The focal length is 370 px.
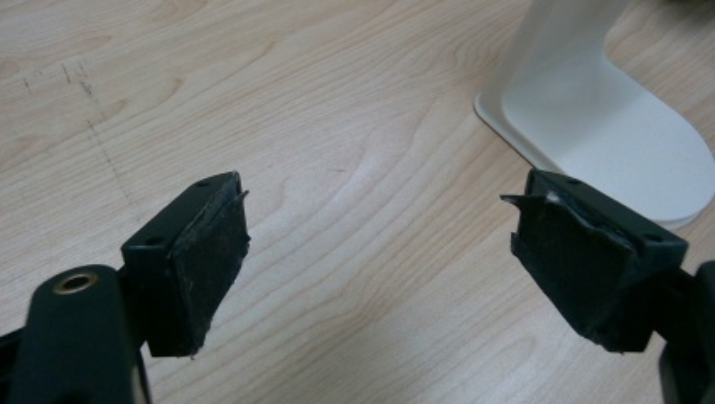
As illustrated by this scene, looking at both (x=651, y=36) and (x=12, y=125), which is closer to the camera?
(x=12, y=125)

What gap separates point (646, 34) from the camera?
0.932ft

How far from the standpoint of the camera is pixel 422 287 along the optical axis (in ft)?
0.566

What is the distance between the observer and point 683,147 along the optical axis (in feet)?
0.704

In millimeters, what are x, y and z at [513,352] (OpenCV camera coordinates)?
(69, 67, 162)

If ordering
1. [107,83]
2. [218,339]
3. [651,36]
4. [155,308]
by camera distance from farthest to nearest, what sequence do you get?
1. [651,36]
2. [107,83]
3. [218,339]
4. [155,308]

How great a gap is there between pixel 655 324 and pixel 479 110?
0.174 metres

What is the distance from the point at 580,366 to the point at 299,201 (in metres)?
0.151

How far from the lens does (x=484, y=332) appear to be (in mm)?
165

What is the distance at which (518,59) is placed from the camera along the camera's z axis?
190mm

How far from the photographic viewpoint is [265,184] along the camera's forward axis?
7.55 inches

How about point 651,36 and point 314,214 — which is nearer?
point 314,214

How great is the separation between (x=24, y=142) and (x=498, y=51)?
0.293 m

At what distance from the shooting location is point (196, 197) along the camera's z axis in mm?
90

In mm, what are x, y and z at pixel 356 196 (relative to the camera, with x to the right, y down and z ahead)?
(-1, -3, 193)

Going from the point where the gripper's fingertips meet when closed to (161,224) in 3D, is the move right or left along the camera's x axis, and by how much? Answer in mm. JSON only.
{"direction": "left", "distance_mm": 47}

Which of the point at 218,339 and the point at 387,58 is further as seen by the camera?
the point at 387,58

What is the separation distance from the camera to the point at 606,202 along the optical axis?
0.084 metres

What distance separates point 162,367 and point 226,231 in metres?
0.092

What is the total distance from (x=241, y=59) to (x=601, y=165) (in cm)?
22.4

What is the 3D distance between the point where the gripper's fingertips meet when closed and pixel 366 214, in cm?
8.1

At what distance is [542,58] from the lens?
19.8 cm

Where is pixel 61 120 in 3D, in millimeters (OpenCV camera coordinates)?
(-163, -45, 199)

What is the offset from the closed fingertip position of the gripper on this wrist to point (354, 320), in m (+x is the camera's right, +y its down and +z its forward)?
(-0.006, 0.057, 0.055)

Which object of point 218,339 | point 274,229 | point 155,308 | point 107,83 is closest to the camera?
point 155,308

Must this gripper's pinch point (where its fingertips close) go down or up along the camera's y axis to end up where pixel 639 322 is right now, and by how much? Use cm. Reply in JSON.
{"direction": "down", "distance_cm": 2.9}

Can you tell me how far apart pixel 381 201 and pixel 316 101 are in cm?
7.7
